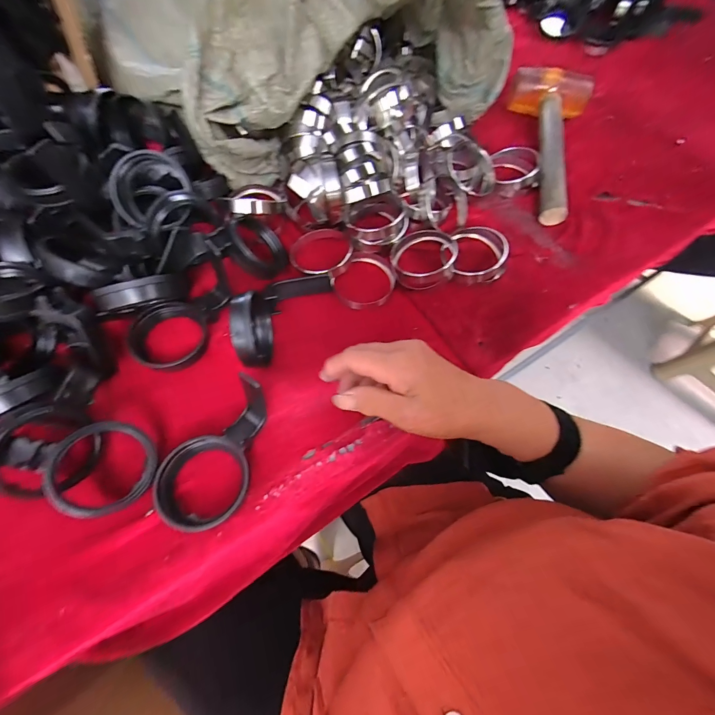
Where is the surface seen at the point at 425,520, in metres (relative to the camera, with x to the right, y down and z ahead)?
(0.075, 0.180, 0.369)

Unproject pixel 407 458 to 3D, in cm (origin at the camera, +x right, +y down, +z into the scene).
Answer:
(5.9, 12.1, 39.8)

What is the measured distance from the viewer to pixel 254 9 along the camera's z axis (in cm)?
34.5

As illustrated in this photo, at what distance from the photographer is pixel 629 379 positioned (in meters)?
1.088

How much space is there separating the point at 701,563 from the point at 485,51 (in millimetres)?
555

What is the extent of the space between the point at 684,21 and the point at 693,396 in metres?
0.994

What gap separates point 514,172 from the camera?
48.8 cm

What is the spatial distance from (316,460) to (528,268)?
1.092 feet

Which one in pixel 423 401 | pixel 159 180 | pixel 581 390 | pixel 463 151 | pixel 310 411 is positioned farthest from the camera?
pixel 581 390

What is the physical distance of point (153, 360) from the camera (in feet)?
1.063

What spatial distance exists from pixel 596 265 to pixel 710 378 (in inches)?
38.07

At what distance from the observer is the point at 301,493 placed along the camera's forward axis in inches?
11.18

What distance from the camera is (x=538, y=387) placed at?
3.896 ft

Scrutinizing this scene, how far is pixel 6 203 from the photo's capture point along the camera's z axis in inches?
13.14

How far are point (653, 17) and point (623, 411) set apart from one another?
0.991 m

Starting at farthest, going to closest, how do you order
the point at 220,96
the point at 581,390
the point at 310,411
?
1. the point at 581,390
2. the point at 220,96
3. the point at 310,411

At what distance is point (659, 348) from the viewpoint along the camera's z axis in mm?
1205

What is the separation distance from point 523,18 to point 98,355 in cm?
98.4

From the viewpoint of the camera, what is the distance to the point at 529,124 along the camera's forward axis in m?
0.519

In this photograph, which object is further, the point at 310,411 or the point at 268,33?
the point at 268,33

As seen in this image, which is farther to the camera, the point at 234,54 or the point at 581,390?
the point at 581,390

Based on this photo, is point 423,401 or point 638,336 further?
point 638,336

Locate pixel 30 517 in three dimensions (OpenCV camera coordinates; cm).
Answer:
(-25.4, 12.4, 25.9)
